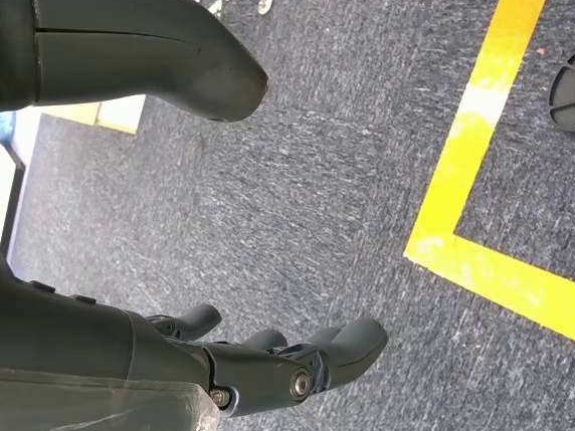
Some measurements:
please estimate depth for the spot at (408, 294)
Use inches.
22.9 inches.

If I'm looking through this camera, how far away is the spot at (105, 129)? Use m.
1.342 meters.

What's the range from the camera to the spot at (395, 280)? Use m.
0.598 meters.

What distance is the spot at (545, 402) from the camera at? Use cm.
46.3 centimeters.

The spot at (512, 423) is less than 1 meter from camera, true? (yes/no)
Yes.

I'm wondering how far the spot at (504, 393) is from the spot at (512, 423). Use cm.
3.2 centimeters.

